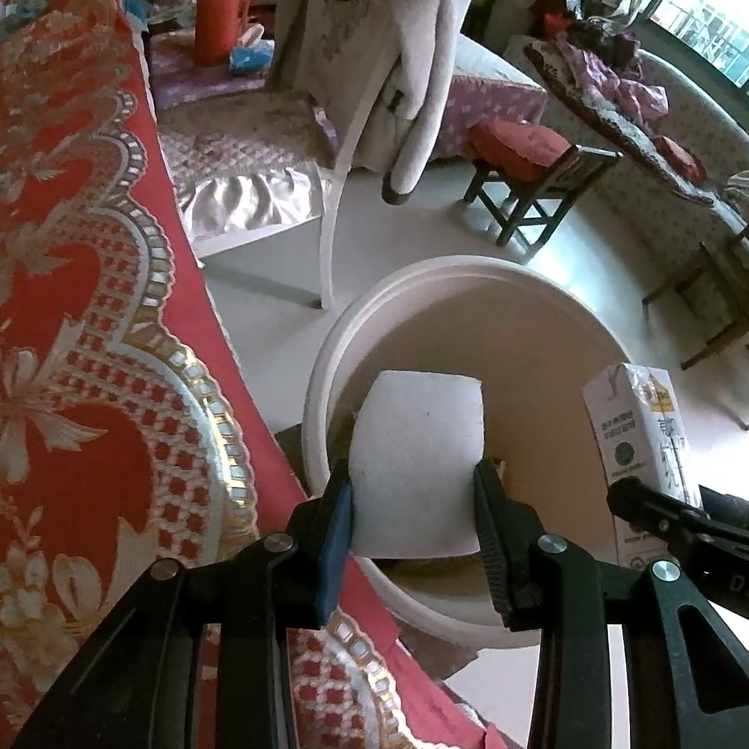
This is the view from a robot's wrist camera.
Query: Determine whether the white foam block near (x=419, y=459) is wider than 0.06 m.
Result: No
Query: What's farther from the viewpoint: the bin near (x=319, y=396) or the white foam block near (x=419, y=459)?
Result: I think the bin.
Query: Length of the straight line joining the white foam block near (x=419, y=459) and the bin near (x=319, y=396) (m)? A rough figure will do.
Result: That's roughly 0.10 m.
